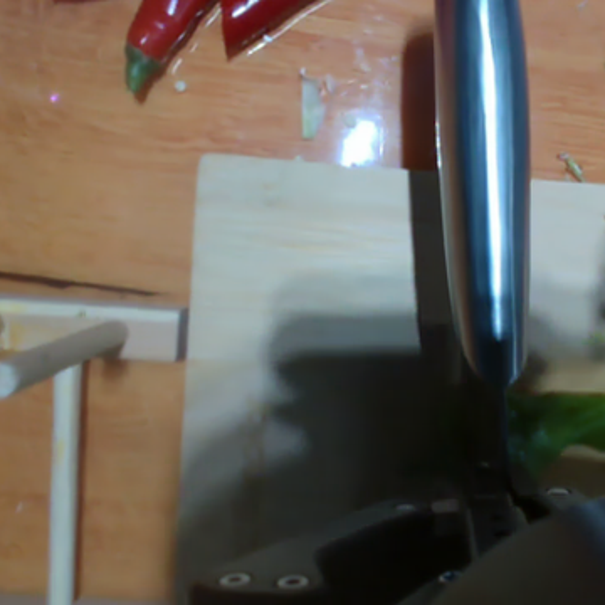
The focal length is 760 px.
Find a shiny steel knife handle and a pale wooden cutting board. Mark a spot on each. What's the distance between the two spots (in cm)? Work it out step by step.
Shiny steel knife handle: at (481, 76), depth ≈ 16.5 cm
Pale wooden cutting board: at (310, 400), depth ≈ 27.1 cm
Difference in the image plane ≈ 9.5 cm
Depth difference = 27.1 − 16.5 = 10.6 cm
Distance = √(difference in the image plane² + depth difference²) = √(9.5² + 10.6²) = 14.2 cm
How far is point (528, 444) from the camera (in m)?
0.275
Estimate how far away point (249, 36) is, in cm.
27.1
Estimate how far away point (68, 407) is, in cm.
27.4
